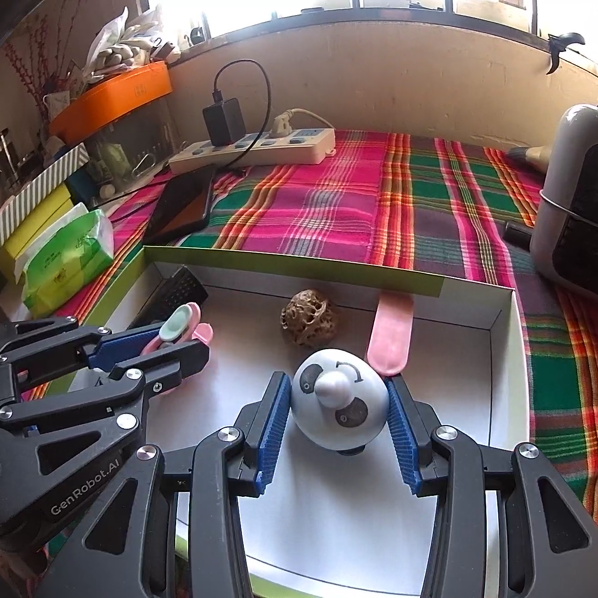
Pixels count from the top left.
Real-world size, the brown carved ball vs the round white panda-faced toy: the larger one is the round white panda-faced toy.
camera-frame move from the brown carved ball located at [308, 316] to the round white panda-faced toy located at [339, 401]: 1.4 centimeters right, 3.1 centimeters down and 3.0 centimeters back
